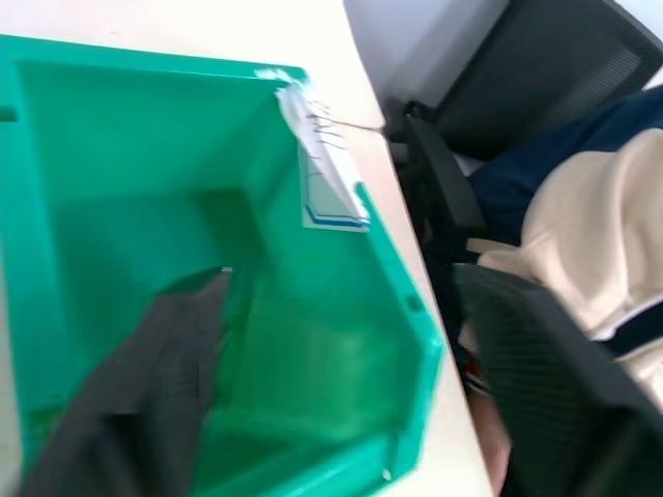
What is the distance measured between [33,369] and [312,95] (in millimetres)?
154

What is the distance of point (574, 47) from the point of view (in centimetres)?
81.1

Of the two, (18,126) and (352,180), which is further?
(352,180)

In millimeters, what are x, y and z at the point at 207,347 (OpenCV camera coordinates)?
(-22, 19, 78)

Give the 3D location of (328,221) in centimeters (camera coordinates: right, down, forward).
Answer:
(0.1, -1.2, 18.7)

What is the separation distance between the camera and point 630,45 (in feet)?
2.685

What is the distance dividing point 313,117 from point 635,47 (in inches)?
38.11

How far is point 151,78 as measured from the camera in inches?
6.45

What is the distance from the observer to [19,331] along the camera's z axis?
9.8 centimetres

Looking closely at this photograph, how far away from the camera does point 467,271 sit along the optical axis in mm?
97

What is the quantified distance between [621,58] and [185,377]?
1080mm

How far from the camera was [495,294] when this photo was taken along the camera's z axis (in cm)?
8.2

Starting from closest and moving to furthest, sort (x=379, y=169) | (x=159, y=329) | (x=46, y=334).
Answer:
(x=159, y=329), (x=46, y=334), (x=379, y=169)

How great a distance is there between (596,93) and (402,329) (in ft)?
3.284

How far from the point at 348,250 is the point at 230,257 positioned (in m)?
0.082

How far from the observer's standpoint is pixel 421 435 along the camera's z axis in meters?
0.155

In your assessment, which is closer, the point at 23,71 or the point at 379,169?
the point at 23,71

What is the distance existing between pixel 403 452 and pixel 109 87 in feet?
0.586

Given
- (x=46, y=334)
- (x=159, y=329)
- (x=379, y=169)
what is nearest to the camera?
(x=159, y=329)

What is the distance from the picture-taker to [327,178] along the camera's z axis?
0.583 ft

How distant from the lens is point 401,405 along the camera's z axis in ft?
0.523

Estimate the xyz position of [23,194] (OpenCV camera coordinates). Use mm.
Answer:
(-87, -15, 116)
